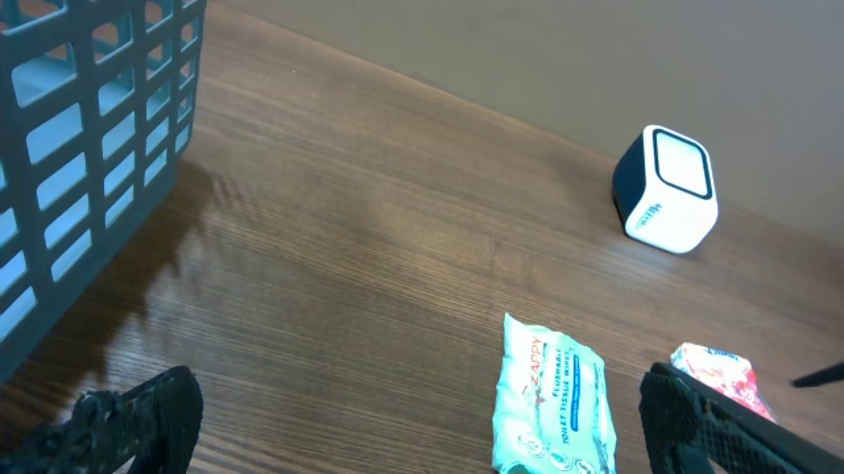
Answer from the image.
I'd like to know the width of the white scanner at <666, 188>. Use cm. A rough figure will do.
12 cm

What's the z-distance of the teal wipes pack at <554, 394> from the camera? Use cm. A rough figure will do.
26 cm

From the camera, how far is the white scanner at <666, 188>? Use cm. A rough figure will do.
44 cm

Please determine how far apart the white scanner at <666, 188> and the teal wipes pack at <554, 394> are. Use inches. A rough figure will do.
12 in

